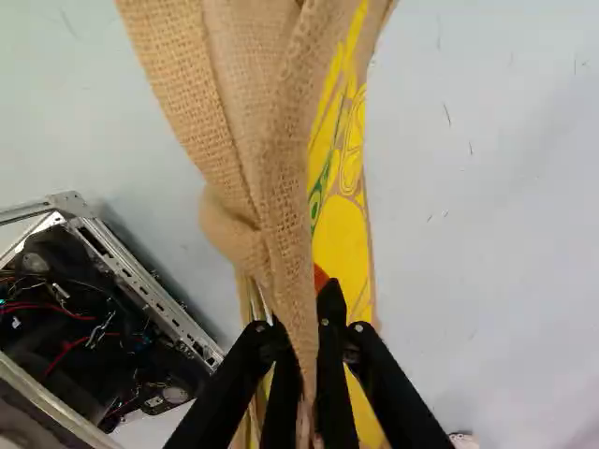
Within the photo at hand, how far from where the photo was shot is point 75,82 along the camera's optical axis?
0.40 m

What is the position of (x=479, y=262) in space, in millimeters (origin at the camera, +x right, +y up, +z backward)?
(413, -70, -532)

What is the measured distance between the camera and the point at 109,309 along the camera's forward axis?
0.44m

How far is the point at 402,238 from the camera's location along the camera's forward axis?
0.51 metres

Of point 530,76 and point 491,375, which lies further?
point 491,375

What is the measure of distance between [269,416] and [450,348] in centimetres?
73.5

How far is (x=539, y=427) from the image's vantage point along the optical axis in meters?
0.78

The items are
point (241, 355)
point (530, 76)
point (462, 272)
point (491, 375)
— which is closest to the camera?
point (241, 355)

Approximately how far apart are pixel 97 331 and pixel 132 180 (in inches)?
12.26

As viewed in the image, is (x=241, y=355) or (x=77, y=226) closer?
(x=241, y=355)

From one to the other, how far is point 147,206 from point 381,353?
1.841 feet

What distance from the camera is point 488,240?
0.51 metres

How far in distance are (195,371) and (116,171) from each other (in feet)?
1.56

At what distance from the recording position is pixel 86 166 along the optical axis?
1.508 ft

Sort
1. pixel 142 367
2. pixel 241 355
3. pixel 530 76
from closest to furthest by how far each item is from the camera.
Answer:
1. pixel 241 355
2. pixel 530 76
3. pixel 142 367

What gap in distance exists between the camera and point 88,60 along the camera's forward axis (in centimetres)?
39.1

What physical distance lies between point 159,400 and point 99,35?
749 mm

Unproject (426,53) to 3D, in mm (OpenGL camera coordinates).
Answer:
(210, 319, -388)

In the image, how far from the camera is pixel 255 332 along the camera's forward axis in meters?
0.12

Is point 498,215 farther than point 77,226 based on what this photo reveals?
Yes

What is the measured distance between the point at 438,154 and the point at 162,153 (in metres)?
0.56

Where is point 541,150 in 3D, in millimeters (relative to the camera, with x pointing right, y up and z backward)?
(476, 170, -441)

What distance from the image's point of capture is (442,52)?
387mm
